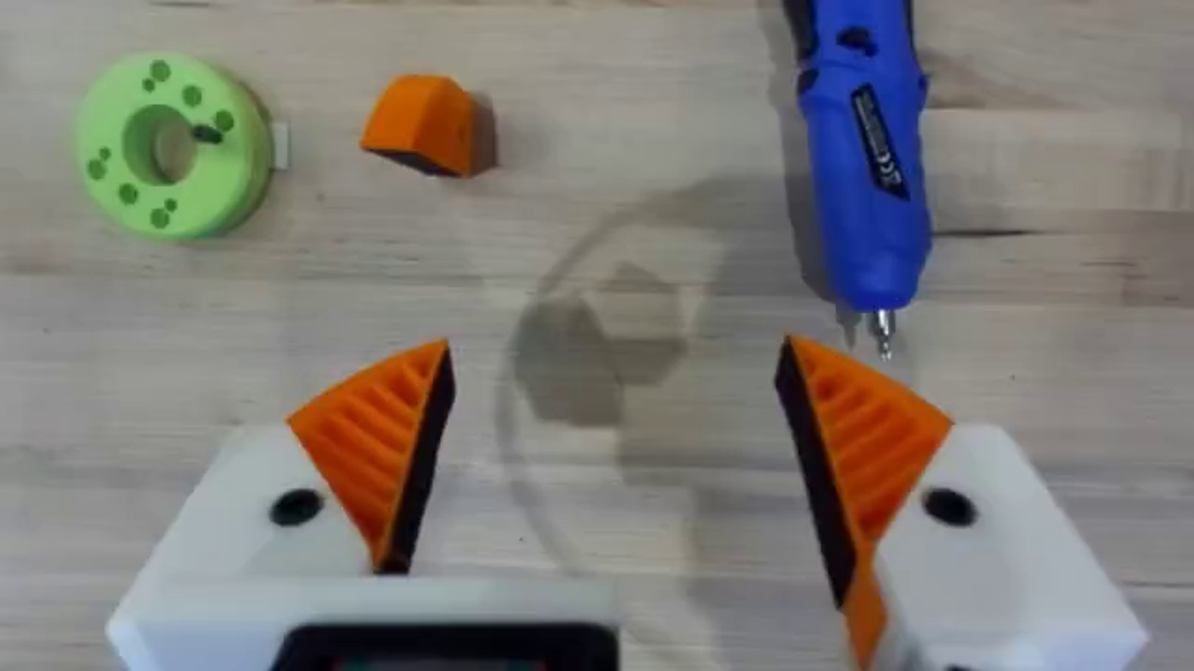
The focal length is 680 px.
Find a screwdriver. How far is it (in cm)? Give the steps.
Position in the image: (862, 159)
Opposite edges: (812, 179), (921, 167)
Span in pixels = √((921 - 812)² + (179 - 167)²) = 110 px
Physical span ≈ 4.5 cm
Distance from the camera = focal length · physical span / span in pixels = 680 · 4.5 / 110 = 27.8 cm
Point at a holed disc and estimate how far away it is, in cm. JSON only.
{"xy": [172, 144], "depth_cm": 34.3}
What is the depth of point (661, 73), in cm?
32.9
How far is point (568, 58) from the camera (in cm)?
33.1
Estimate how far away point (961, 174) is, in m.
0.326
